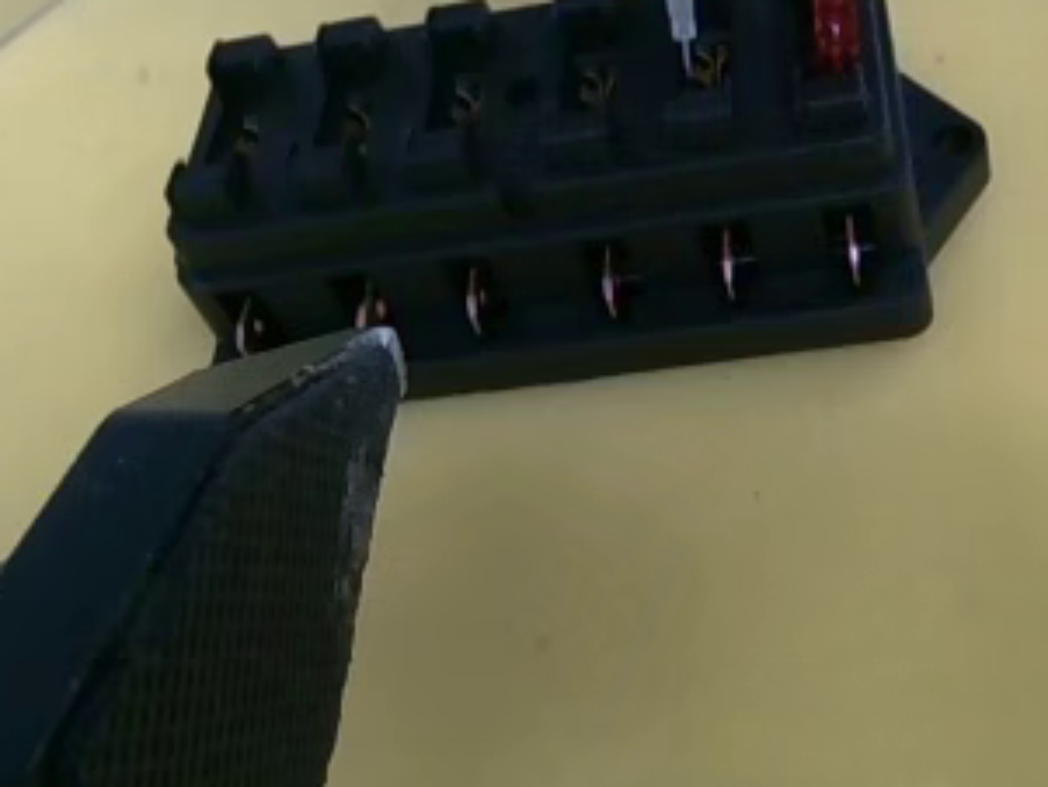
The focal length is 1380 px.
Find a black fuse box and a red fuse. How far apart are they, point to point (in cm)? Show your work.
Black fuse box: pixel (517, 189), depth ≈ 15.7 cm
Red fuse: pixel (837, 5), depth ≈ 15.6 cm
Offset in the image plane ≈ 4.2 cm
Depth offset = 15.7 - 15.6 = 0.1 cm
Total distance = sqrt(offset in the image plane^2 + depth offset^2) = sqrt(4.2^2 + 0.1^2) = 4.2 cm
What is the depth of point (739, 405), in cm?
16.0
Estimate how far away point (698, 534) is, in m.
0.148
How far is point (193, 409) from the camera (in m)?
0.077
